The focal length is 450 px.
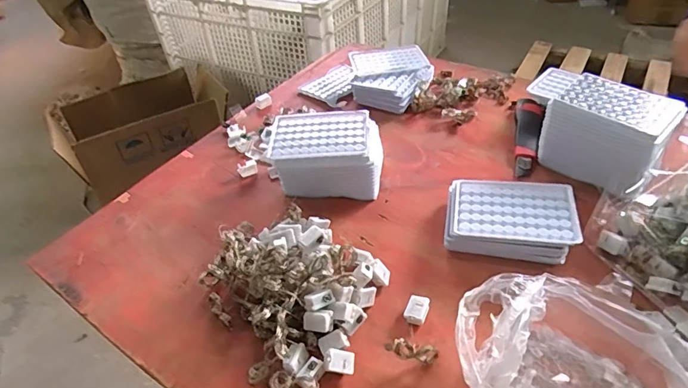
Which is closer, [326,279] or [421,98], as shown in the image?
[326,279]

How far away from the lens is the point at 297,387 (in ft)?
1.322

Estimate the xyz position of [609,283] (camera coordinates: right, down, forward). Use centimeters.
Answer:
(24.0, 8.1, 40.9)

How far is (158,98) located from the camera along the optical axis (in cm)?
145.2

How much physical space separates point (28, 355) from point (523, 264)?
43.13 inches

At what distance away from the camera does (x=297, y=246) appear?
488 mm

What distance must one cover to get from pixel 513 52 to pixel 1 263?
1.981 meters

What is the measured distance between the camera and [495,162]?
64.1 centimetres

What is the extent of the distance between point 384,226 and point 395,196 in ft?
0.187

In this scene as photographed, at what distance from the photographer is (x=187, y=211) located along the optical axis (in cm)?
60.9

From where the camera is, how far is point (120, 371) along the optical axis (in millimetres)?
994

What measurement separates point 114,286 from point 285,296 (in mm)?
224

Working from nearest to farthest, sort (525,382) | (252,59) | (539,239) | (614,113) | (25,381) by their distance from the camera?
1. (525,382)
2. (539,239)
3. (614,113)
4. (25,381)
5. (252,59)

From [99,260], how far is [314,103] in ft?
1.399

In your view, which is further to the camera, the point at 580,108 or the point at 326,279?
the point at 580,108

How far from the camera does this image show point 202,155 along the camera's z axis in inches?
27.75

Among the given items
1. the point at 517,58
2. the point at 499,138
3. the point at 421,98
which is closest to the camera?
the point at 499,138

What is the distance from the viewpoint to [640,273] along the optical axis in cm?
48.4

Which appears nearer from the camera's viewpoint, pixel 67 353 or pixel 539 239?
pixel 539 239

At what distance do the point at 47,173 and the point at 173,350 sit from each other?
1.339 meters

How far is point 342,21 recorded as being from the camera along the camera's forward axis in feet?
4.026

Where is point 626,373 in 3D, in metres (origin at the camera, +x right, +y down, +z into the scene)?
(0.257, 0.163, 0.411)

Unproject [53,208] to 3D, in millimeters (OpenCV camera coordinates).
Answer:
(-928, 47, 1450)
